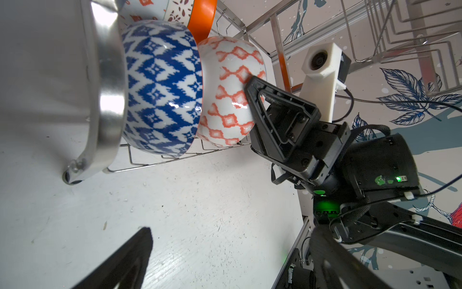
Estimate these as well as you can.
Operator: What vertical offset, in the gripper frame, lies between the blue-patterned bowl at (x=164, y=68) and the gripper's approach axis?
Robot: It's 0.080 m up.
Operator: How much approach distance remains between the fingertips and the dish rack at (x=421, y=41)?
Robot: That'd be 0.183 m.
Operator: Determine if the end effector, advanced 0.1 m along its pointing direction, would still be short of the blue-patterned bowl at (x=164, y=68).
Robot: no
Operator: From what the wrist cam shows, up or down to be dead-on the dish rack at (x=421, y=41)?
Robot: Should be up.
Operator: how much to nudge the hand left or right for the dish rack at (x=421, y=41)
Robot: For the dish rack at (x=421, y=41): 0.256 m right.
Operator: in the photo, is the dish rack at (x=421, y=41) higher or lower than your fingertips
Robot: The dish rack at (x=421, y=41) is higher in the photo.
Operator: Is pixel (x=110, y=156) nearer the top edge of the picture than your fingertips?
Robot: Yes.
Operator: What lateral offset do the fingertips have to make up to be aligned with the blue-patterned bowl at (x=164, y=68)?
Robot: My estimate is 0.042 m left.
